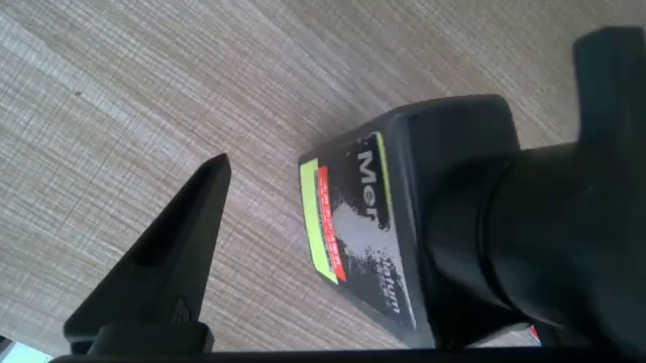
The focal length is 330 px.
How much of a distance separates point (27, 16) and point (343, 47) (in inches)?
5.57

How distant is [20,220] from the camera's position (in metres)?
0.157

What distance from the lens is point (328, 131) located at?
172 mm

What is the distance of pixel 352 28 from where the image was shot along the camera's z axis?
165 millimetres

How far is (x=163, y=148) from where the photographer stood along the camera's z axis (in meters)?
0.161

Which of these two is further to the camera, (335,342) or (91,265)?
(335,342)

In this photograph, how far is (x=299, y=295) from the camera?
0.609 ft

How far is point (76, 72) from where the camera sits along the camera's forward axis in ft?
0.492

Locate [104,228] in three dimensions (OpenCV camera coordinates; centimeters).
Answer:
(-10.9, 2.4, 16.4)

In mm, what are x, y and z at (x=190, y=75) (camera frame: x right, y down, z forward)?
(-63, -51, 158)

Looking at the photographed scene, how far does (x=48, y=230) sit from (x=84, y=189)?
0.027 metres

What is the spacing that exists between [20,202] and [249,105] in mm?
118

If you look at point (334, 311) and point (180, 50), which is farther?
point (334, 311)

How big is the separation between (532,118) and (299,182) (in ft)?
0.454

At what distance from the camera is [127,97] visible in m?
0.155

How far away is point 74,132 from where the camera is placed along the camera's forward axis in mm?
154
